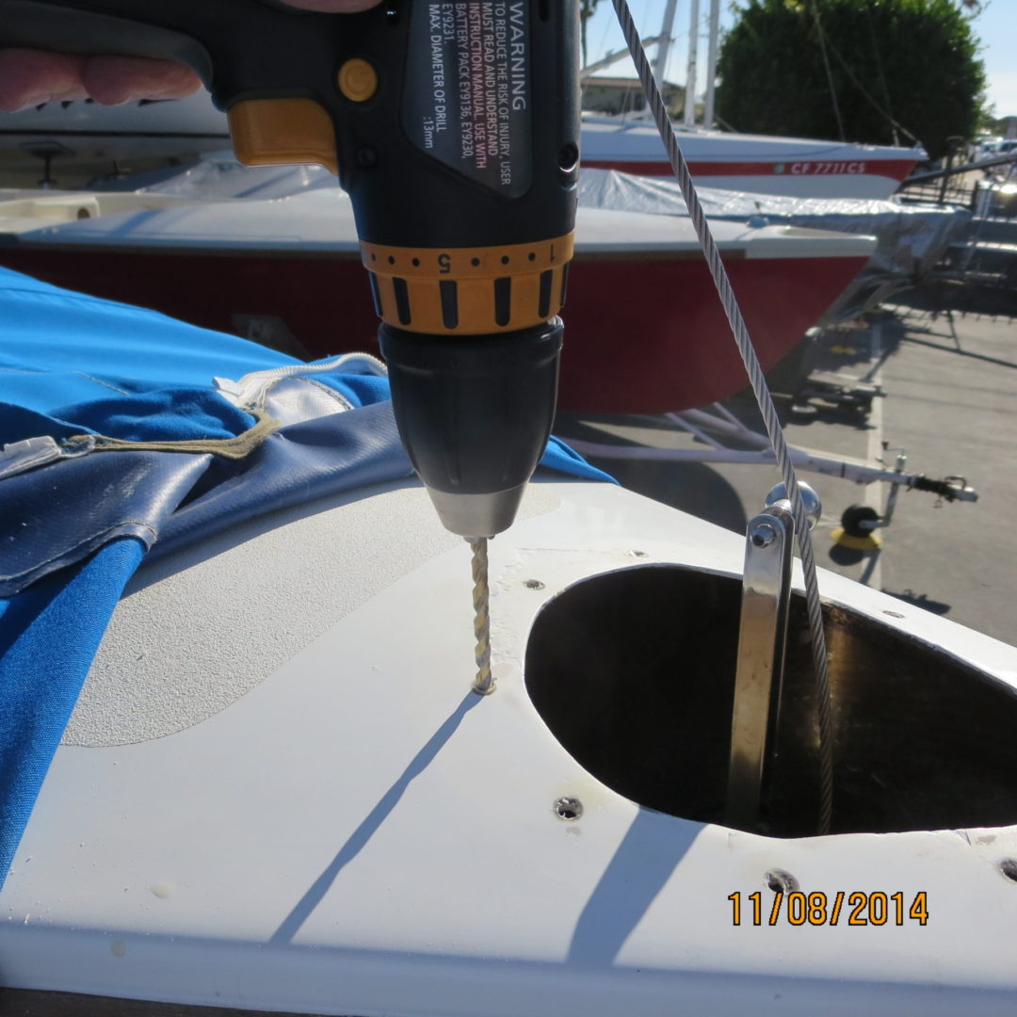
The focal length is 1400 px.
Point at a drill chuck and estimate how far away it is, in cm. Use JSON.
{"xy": [475, 416], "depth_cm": 34.4}
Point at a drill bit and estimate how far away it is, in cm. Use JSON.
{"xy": [481, 617], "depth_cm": 37.7}
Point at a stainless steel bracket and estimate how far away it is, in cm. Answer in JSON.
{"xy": [761, 650], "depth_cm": 39.0}
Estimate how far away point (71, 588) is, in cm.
38.7
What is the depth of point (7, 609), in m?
0.388
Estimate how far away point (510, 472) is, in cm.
35.5
